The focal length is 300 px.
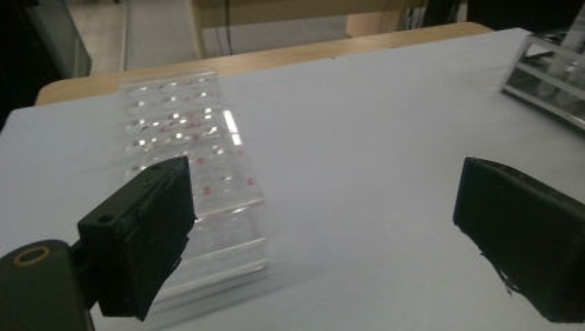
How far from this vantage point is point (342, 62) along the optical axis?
1.429 ft

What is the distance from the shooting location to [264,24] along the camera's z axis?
2.42 meters

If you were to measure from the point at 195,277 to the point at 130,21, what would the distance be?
2.83m

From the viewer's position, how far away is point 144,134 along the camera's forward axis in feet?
0.66

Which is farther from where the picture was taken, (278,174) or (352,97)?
(352,97)

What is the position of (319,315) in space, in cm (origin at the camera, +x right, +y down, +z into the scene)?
(1.7, 9.2, 18.4)

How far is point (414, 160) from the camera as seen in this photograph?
28.9cm

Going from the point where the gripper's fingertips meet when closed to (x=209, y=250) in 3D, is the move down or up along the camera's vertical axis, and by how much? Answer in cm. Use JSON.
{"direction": "down", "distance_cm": 4.8}

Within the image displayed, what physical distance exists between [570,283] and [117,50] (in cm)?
243.5

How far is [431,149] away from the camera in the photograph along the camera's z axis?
0.30m

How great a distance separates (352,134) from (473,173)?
23.1 cm

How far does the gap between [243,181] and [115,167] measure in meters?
0.17

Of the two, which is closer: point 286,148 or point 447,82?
point 286,148

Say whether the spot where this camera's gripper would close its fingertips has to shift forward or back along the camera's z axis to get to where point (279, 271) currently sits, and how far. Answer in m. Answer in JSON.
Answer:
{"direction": "forward", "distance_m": 0.093}

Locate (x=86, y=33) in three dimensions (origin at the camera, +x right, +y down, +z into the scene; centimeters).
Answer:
(-151.8, -97.2, 218.7)

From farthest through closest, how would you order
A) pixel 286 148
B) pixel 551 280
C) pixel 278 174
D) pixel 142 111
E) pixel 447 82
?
pixel 447 82, pixel 286 148, pixel 278 174, pixel 142 111, pixel 551 280

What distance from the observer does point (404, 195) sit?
0.842 ft

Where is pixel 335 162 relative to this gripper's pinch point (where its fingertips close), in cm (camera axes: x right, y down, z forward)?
(3.2, -0.5, 17.3)

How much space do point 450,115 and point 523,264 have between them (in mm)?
312

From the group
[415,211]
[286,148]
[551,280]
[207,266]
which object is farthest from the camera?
[286,148]

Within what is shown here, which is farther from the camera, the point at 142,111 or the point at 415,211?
the point at 415,211

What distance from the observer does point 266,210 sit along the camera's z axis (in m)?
0.24

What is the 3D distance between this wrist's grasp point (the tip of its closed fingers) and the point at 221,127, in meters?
0.11

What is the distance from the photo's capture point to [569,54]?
0.31m

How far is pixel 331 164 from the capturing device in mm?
281

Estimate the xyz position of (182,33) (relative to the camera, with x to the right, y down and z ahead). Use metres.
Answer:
(-0.823, -0.992, 2.242)

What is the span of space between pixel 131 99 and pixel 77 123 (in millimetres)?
141
